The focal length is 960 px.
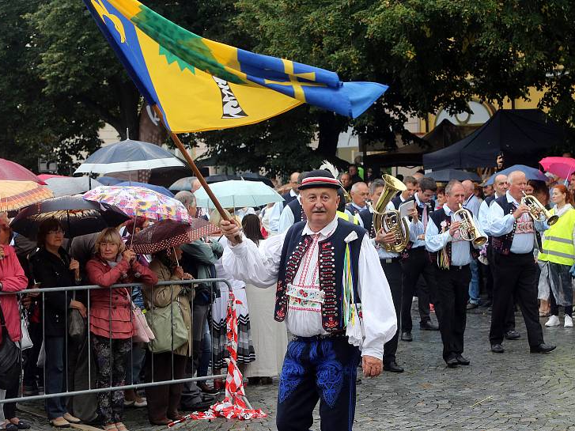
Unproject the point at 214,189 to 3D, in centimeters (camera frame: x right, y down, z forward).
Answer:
(-91, -33, 1196)

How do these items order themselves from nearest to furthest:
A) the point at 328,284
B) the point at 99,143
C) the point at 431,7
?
the point at 328,284, the point at 431,7, the point at 99,143

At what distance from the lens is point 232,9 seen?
28386 mm

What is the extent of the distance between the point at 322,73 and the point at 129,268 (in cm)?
299

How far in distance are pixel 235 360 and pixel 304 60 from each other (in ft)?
45.5

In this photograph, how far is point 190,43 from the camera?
6.02 metres

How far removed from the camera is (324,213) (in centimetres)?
580

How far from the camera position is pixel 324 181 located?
5801 mm

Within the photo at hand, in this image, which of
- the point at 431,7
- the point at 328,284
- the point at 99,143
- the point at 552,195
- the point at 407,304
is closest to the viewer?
the point at 328,284

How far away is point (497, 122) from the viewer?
790 inches

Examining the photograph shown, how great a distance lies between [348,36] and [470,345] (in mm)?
9904

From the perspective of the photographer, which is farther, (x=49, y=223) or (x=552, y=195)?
(x=552, y=195)

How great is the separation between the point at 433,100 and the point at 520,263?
1243 centimetres

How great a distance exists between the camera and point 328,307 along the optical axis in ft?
18.5

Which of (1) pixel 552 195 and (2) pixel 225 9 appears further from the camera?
(2) pixel 225 9

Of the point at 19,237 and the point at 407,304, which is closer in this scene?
the point at 19,237

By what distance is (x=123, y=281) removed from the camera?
804cm

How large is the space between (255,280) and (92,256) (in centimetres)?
261

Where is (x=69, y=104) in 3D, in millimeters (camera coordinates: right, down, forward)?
(-7373, -3753, 32416)

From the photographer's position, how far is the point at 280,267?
5.95 meters

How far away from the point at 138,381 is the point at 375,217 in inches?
119

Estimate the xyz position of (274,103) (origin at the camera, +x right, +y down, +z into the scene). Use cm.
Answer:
(-8, -69, 587)

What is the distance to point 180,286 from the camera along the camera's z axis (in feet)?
27.2
